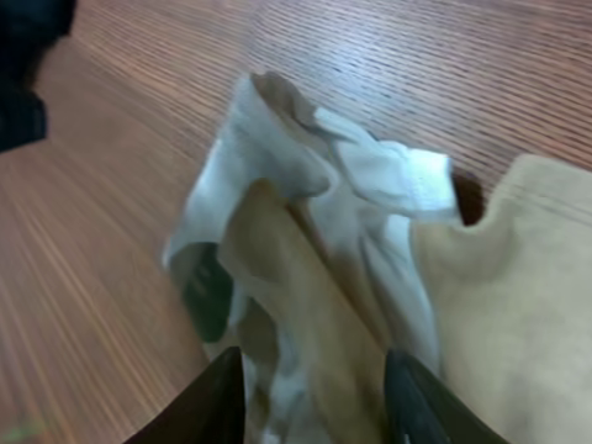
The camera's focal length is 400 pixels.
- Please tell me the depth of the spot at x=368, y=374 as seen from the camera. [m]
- 0.129 m
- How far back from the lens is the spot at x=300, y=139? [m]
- 0.159 m
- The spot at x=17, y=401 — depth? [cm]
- 32.0 cm
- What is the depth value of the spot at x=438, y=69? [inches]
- 6.0 in
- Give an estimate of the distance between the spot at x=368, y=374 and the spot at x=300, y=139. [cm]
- 9.0 cm
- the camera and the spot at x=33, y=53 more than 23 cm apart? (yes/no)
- yes
